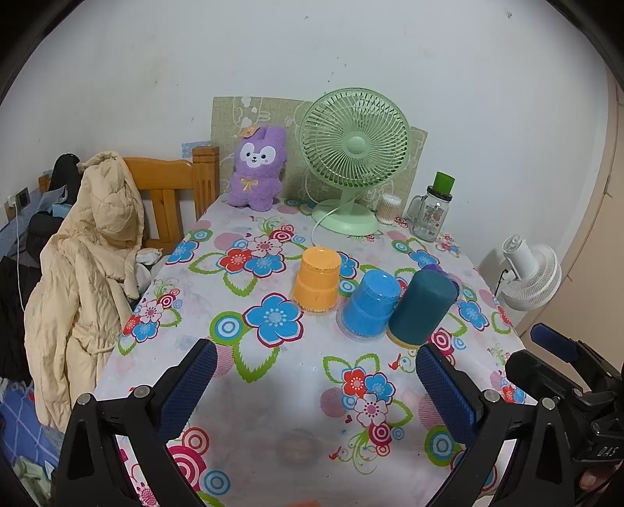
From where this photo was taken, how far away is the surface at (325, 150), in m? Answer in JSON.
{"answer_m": 0.415}
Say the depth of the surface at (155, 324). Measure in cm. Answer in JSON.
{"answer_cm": 28.2}
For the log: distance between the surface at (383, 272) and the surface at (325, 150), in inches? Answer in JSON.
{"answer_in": 10.3}
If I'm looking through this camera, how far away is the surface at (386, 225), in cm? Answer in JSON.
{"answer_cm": 64.5}
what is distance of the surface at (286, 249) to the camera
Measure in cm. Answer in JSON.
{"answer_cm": 47.4}
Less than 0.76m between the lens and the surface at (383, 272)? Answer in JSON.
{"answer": true}
